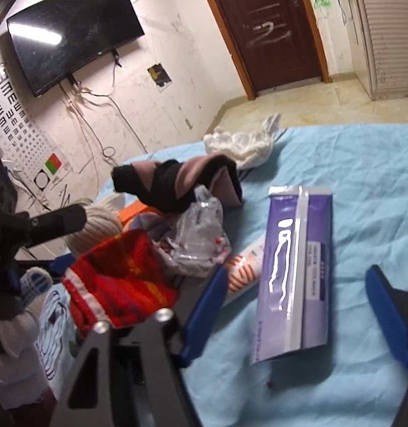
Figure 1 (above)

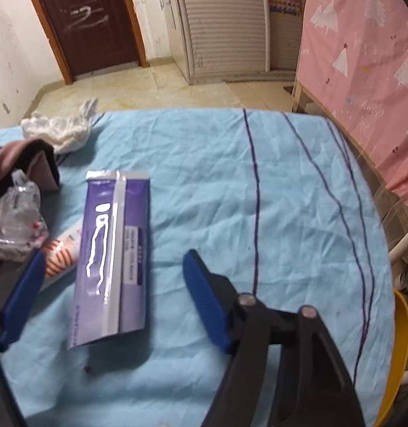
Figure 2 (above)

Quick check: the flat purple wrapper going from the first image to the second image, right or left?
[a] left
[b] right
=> a
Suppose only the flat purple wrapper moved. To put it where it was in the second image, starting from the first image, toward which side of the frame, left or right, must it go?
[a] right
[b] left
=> b
